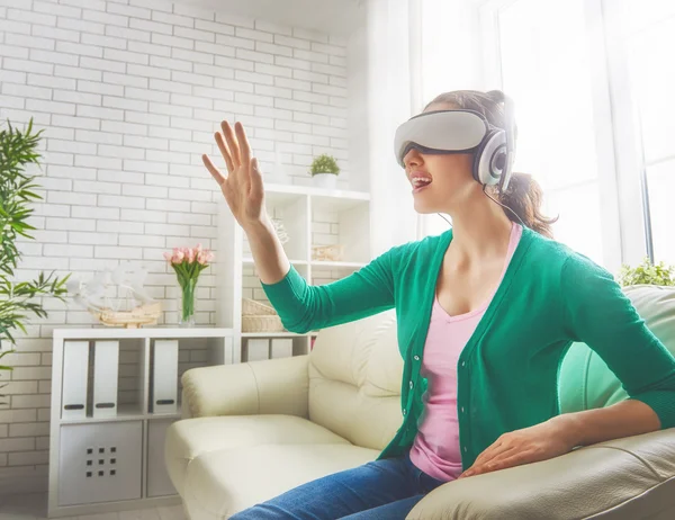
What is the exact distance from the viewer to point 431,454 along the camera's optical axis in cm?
122

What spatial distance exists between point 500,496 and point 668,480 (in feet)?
0.95

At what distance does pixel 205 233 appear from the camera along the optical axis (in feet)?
12.2

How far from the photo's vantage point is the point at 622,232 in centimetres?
231

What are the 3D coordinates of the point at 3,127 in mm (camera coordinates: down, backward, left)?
(-734, -3367, 1853)

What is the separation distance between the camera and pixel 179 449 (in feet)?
7.73

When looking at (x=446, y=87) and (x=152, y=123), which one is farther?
(x=152, y=123)

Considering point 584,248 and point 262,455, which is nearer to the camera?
point 262,455

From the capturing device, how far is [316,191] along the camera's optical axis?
3.56 metres

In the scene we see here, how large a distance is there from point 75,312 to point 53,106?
46.7 inches

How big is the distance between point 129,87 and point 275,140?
95 centimetres

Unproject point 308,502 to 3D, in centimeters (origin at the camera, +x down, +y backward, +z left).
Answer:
(47, -119, 6)

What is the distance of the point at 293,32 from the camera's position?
417 cm

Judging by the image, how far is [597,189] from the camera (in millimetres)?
2473

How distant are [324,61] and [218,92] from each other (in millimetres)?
822

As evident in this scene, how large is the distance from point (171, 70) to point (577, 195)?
2.55 metres

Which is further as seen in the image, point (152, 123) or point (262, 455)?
point (152, 123)

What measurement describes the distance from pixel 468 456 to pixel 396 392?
44.8 inches

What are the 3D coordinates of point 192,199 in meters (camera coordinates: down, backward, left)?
(-0.37, -3.73, 0.89)

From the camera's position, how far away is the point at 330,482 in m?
1.25

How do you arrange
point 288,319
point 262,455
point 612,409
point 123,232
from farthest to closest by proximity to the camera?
point 123,232 → point 262,455 → point 288,319 → point 612,409

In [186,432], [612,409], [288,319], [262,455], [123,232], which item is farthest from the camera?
[123,232]

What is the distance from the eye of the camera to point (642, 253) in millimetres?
2234
